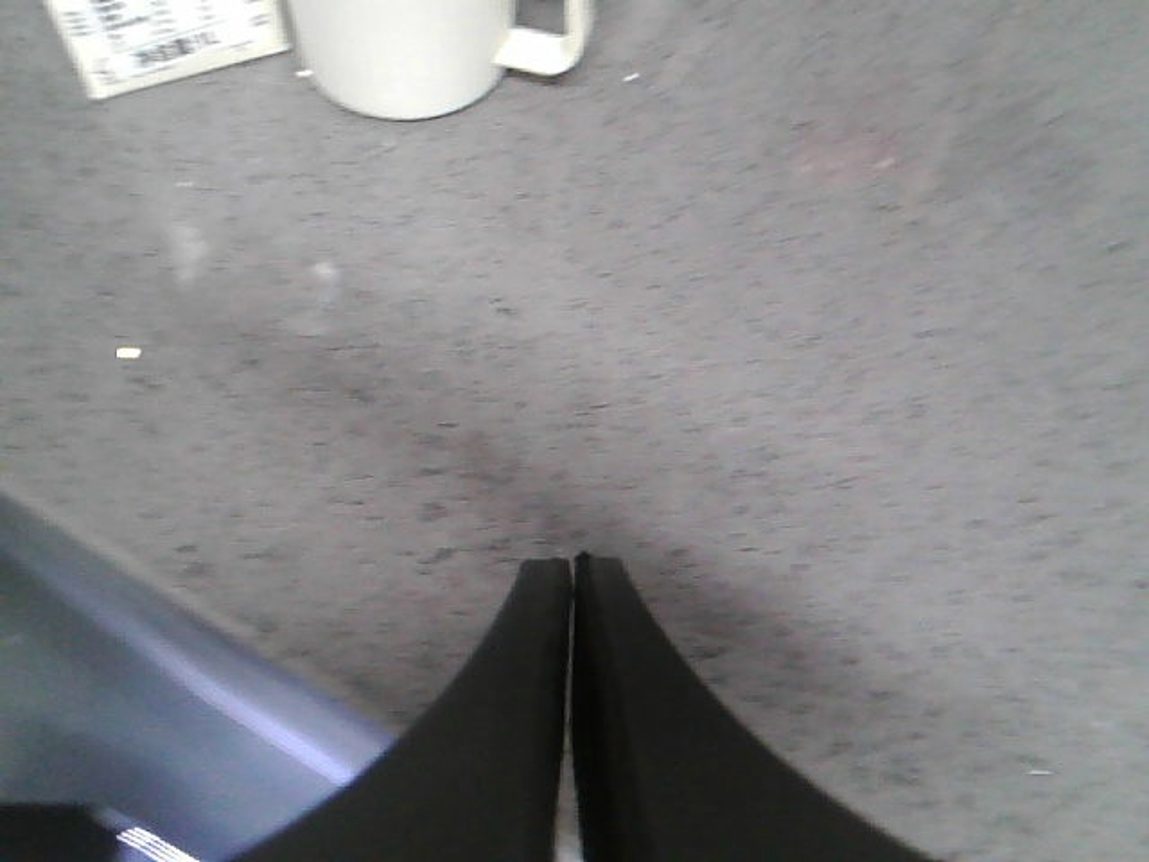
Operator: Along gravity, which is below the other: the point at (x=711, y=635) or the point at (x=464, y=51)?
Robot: point at (x=711, y=635)
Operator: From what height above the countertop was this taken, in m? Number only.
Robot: 0.219
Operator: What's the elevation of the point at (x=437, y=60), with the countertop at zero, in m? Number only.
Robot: 0.023
